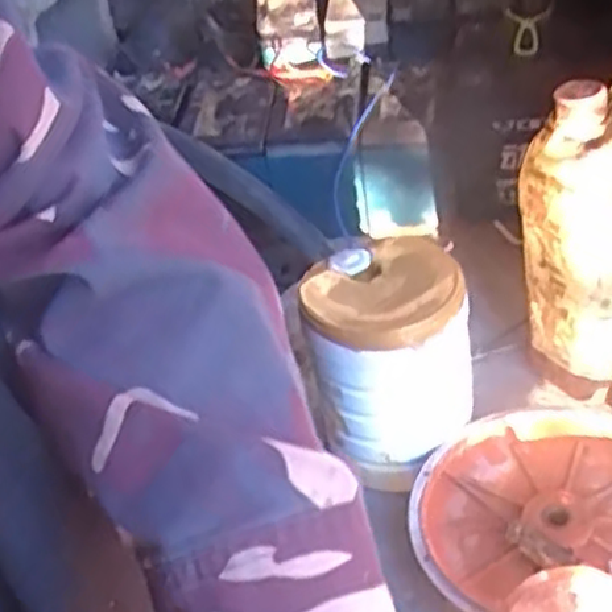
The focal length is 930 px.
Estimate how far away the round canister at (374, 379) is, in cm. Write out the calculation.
Edges: (390, 237), (392, 493)
Actual size ≈ 20.5 cm
Size in the image = sqrt((392 - 390)^2 + (493 - 237)^2) = 256 px
Depth = focal length * actual size / size in the image = 930 * 20.5 / 256 = 74.5 cm
